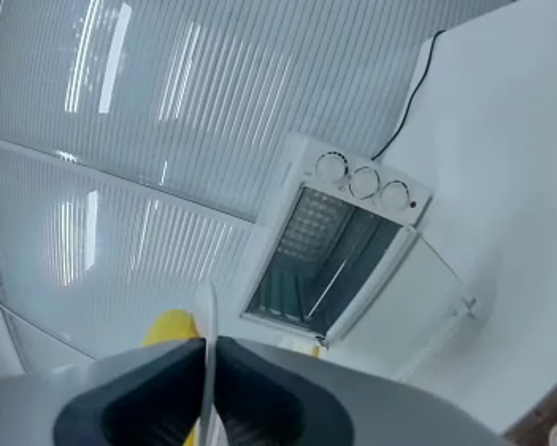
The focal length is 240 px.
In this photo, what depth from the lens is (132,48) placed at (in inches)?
19.42

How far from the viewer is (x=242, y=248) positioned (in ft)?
2.434

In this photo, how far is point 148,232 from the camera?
0.701m

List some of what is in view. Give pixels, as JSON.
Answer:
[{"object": "plate", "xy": [207, 348]}]

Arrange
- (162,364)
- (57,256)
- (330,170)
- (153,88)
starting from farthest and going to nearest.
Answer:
(57,256)
(153,88)
(330,170)
(162,364)

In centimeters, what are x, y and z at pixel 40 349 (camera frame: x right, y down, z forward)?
(-147.7, 87.7, 95.7)

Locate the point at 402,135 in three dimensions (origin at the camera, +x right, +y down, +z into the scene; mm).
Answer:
(329, -219, 607)

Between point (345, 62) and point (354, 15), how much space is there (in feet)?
0.446

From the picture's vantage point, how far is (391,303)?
0.450 m

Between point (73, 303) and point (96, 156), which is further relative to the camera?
point (73, 303)

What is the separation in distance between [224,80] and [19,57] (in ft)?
2.558

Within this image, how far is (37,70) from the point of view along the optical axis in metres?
0.451

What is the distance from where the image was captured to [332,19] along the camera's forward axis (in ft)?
1.735

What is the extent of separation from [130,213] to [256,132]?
1.543 feet

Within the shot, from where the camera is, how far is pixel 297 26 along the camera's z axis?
0.529 m

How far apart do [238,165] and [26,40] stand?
89.9 cm

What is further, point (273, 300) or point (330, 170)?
point (273, 300)

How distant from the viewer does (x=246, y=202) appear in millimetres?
692
